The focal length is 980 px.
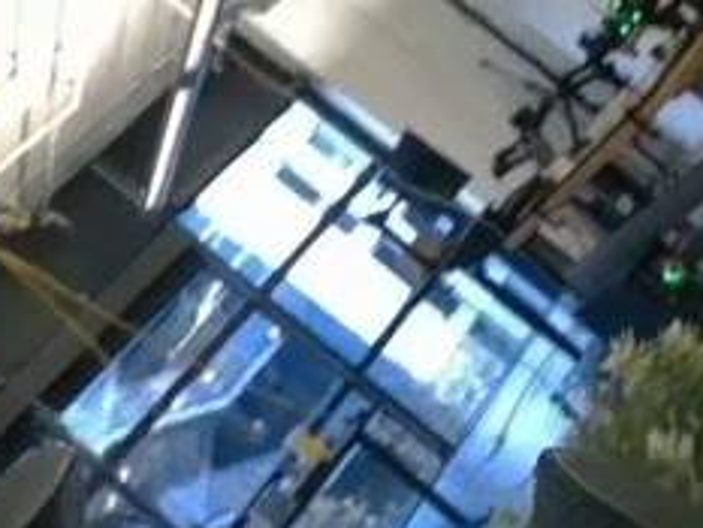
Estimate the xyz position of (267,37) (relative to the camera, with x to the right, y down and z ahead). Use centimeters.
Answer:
(-40.4, -103.9, 458.7)

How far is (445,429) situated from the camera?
4441mm

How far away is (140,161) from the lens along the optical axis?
4.723 meters

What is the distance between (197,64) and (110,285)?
3.645 feet

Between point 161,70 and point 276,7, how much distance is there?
2.281 feet

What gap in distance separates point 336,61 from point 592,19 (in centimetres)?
110.7

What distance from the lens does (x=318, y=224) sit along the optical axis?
15.129ft

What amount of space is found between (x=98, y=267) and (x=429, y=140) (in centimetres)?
164.0

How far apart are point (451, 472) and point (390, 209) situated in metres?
1.226

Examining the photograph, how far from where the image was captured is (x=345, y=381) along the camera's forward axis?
450.1cm

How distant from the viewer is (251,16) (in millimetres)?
4598

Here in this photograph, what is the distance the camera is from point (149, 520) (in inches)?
169.02

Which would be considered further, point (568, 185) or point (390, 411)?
point (390, 411)

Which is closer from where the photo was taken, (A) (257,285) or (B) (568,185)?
(B) (568,185)

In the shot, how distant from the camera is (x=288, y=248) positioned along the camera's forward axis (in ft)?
15.155

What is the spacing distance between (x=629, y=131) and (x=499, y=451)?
163.9cm

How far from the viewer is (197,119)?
4770 millimetres

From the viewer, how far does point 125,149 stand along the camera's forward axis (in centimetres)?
472.9

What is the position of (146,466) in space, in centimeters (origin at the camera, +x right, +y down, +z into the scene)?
(-94.0, 91.9, 436.0)

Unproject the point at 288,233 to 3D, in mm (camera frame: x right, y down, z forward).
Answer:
(-311, -138, 4639)
